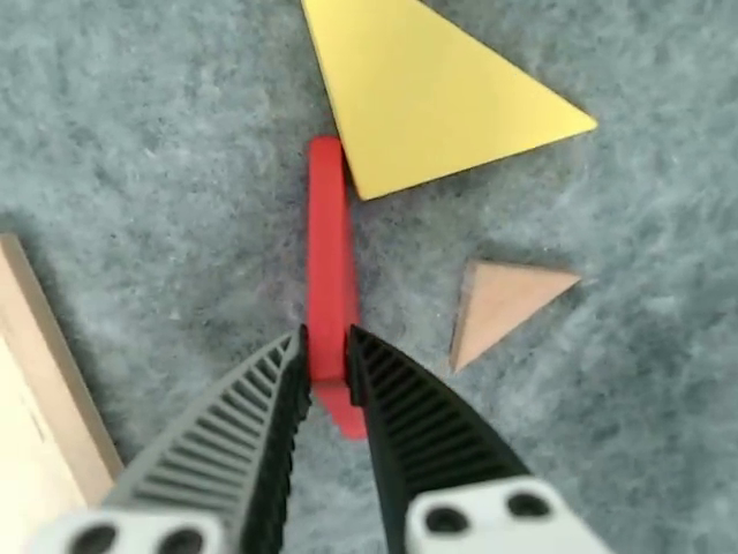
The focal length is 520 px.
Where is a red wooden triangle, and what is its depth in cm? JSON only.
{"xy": [330, 266], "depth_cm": 12.0}
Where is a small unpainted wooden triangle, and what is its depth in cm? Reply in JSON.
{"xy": [502, 301], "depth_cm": 14.8}
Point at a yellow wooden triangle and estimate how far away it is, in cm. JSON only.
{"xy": [427, 88], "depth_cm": 12.4}
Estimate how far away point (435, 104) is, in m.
0.12
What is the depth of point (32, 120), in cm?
12.4
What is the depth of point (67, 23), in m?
0.12
